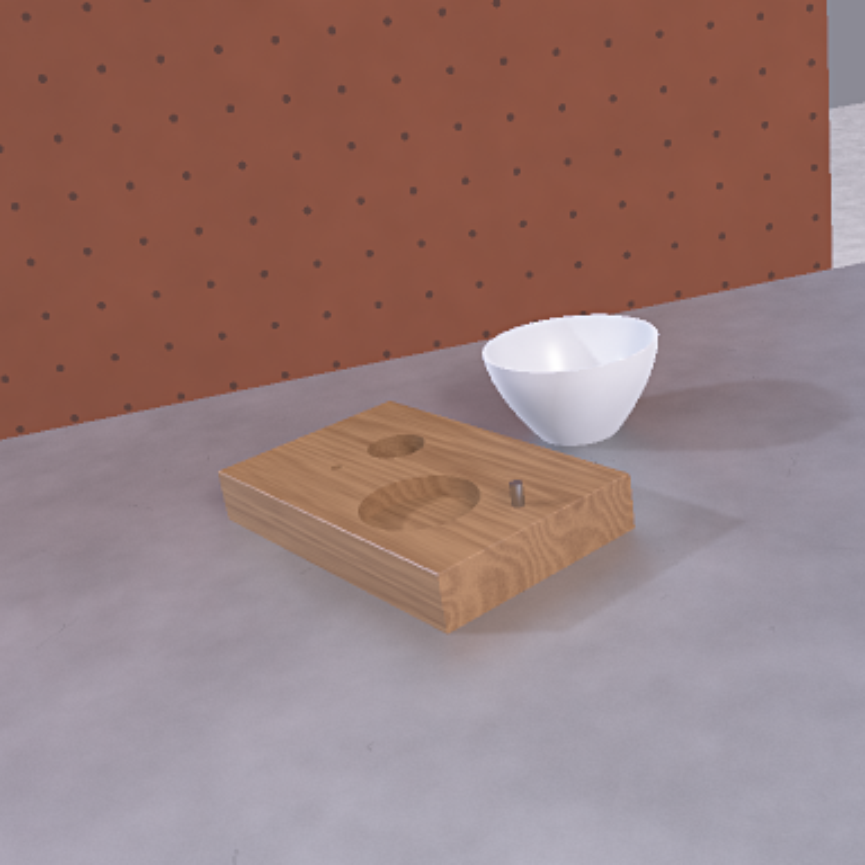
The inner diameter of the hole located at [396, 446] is 27 mm.
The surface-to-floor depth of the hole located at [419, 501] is 10 mm.
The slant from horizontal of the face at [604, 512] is 90 deg.
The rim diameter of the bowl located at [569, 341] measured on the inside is 81 mm.
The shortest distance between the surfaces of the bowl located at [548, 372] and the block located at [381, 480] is 25 mm.
